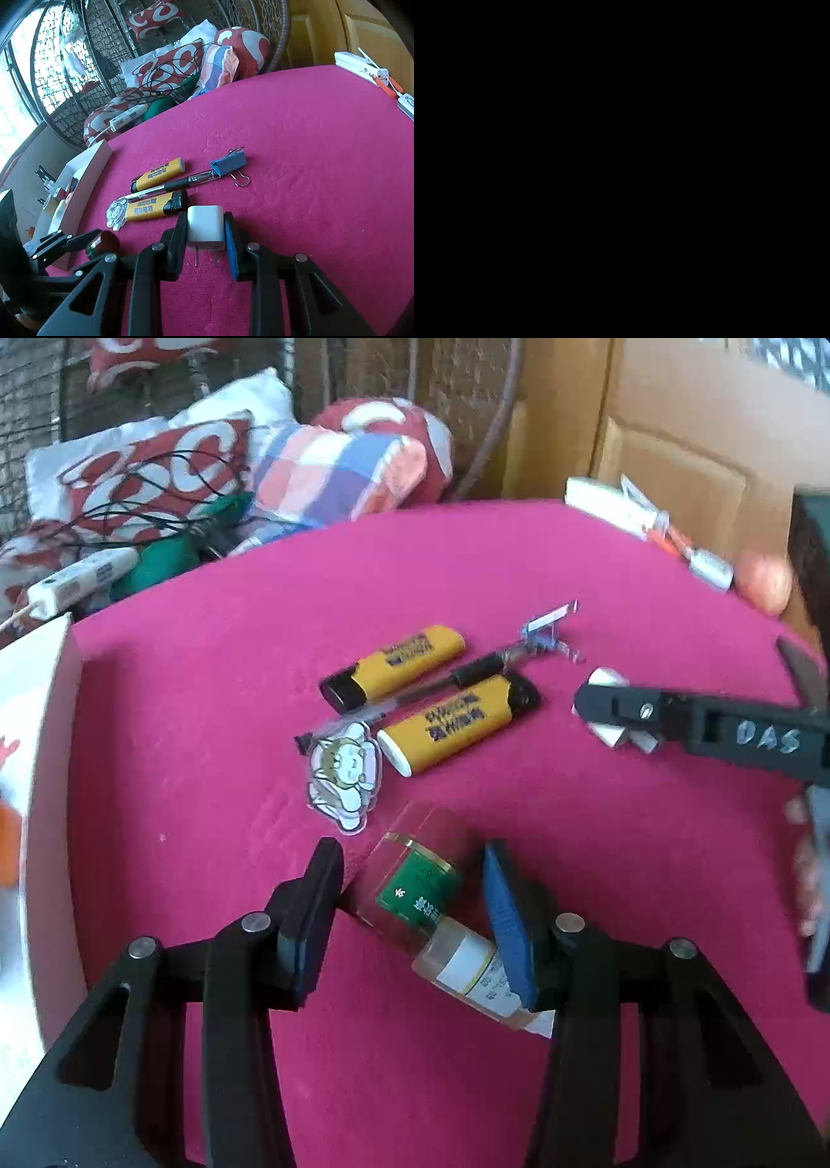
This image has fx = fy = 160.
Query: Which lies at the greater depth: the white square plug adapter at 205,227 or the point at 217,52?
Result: point at 217,52
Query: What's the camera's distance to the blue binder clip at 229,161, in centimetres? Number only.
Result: 15.1
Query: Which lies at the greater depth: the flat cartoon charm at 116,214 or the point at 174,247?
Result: flat cartoon charm at 116,214
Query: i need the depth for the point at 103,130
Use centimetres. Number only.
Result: 44.4
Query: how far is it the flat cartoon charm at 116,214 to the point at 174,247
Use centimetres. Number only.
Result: 13.3
